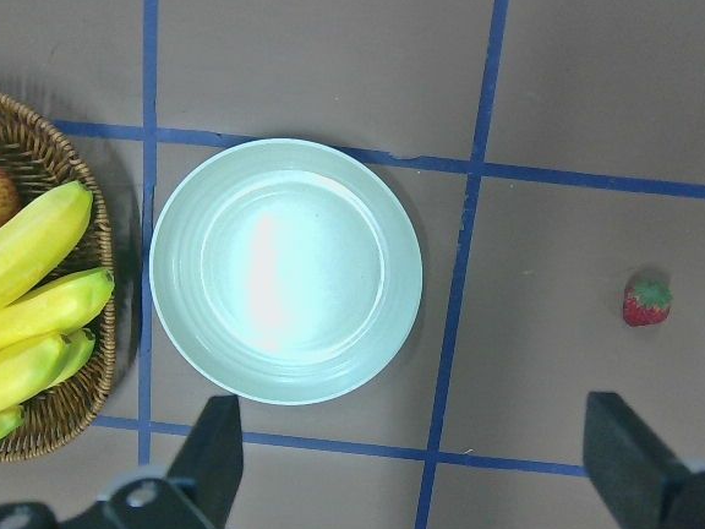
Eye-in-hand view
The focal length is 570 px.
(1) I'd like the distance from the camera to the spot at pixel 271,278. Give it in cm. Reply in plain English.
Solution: The camera sees the spot at pixel 271,278 at a depth of 43.4cm.
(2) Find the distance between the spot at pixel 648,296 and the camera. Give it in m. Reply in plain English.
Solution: The spot at pixel 648,296 lies at roughly 0.405m from the camera.
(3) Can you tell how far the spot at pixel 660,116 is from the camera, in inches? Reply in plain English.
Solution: Relative to the camera, the spot at pixel 660,116 sits at a depth of 15.7in.
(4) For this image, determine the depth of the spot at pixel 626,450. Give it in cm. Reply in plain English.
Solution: The z-distance from the camera to the spot at pixel 626,450 is 11.8cm.
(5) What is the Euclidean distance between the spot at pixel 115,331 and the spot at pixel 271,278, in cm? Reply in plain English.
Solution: The segment joining the spot at pixel 115,331 and the spot at pixel 271,278 has a length of 13.5cm.
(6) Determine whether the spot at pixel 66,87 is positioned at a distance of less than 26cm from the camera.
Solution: no
